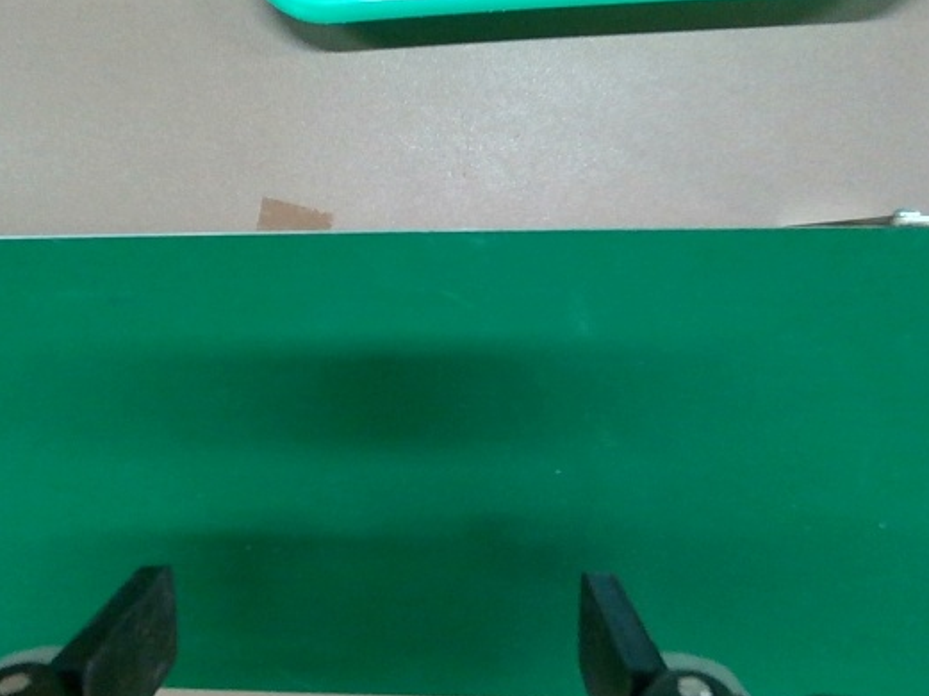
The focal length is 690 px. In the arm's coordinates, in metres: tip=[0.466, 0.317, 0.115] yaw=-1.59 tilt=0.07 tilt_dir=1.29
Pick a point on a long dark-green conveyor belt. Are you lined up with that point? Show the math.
Long dark-green conveyor belt: at (378, 441)
Going straight down, the gripper lands at: (404, 516)
Gap right in the picture ≈ -0.007 m
Gap up in the picture ≈ 0.024 m
Picture right, in the arm's axes = (cos(yaw), sin(yaw)) = (cos(-1.59), sin(-1.59)) = (-0.019, -1.000)
Picture up, in the arm's axes = (-sin(yaw), cos(yaw)) = (1.000, -0.019)
Move = gap right · picture right + gap up · picture up = -0.007 · (-0.019, -1.000) + 0.024 · (1.000, -0.019) = (0.024, 0.007) m
Target = tip + move = (0.466, 0.317) + (0.024, 0.007) = (0.490, 0.324) m
Distance to move = √(0.024² + 0.007²) = 0.025 m
Lined up (within 0.02 m)? 0.025 ≥ 0.02, so no
